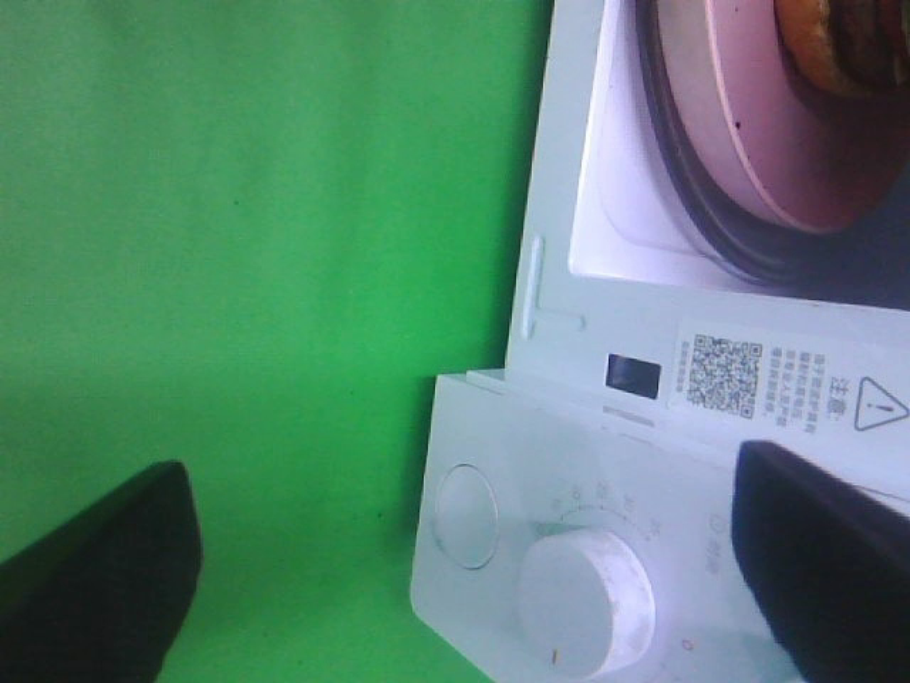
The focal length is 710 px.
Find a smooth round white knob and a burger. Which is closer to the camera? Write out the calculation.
Smooth round white knob: at (586, 598), depth ~ 18.4 cm
Burger: at (845, 43), depth ~ 29.2 cm
Comparison: 18.4 < 29.2
Closer: smooth round white knob
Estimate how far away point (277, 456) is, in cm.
25.5
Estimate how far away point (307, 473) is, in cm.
26.4
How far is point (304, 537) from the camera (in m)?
0.27
